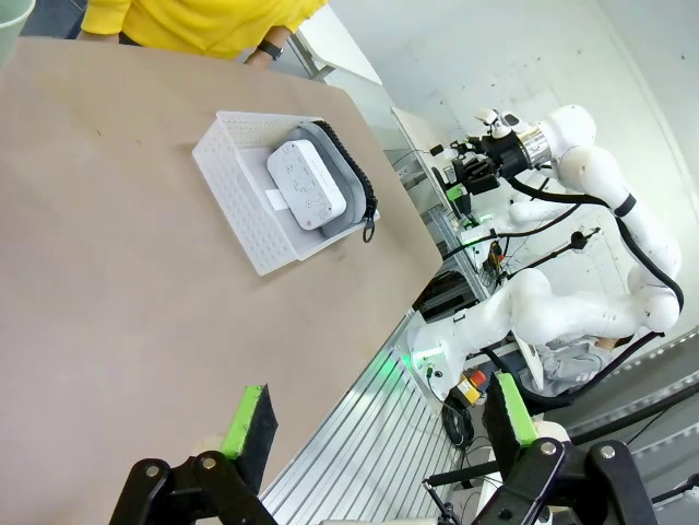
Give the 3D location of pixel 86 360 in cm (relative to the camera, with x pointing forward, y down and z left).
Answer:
(28.1, 7.8, 22.6)

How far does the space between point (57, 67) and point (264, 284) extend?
0.400 metres

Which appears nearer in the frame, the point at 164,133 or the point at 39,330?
the point at 39,330

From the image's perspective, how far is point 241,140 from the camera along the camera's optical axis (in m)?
0.562

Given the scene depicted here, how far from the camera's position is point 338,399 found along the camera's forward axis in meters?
0.523

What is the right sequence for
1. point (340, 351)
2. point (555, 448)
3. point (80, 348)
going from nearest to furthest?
point (555, 448)
point (80, 348)
point (340, 351)

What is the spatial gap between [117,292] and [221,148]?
0.731ft

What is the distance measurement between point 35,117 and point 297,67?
49.73 inches

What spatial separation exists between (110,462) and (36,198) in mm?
249

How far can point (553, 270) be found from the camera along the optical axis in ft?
11.218

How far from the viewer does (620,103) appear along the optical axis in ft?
8.893

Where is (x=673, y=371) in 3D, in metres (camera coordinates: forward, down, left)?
(2.792, 0.981, -3.093)

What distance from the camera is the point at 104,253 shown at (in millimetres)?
335

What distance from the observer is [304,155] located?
0.578 m

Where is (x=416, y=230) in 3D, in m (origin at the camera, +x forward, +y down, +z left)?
(1.053, -0.104, -0.178)

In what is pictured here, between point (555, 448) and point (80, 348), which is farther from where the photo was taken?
point (80, 348)

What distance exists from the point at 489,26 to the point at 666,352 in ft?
12.019

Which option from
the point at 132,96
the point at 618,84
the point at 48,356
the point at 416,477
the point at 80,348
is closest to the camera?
the point at 48,356

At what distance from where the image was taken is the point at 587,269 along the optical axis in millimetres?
3284

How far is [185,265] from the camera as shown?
0.414m

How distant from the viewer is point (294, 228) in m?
0.610

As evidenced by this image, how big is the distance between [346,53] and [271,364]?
1.336 metres
